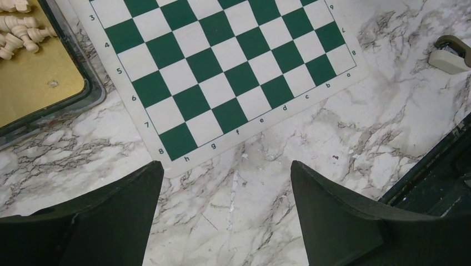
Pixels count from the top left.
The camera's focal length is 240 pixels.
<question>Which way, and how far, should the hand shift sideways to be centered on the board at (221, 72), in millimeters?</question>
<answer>Left: 12mm.</answer>
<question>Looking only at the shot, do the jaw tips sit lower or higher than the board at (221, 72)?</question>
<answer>Lower.</answer>
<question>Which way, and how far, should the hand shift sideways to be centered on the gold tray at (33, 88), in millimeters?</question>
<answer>Left: 230mm.</answer>
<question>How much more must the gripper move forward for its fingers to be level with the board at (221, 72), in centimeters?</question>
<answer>Roughly 18.9cm.</answer>
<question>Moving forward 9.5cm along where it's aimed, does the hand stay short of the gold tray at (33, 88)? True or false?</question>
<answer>True.</answer>
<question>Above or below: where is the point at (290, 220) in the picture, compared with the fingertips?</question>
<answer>Below.</answer>
